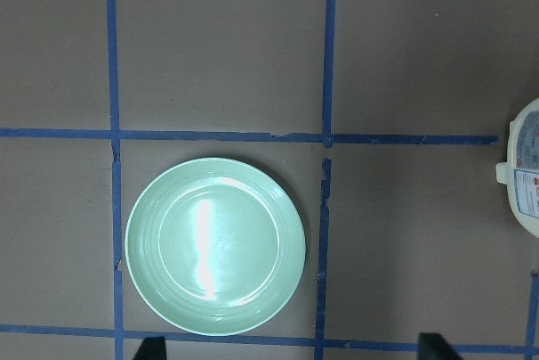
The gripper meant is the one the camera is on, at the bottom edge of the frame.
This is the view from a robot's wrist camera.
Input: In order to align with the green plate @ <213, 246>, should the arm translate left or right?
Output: Left
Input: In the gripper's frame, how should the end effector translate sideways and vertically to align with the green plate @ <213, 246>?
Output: Left: 6.5 centimeters / down: 3.8 centimeters
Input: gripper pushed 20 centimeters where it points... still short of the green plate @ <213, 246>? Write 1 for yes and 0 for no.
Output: 1
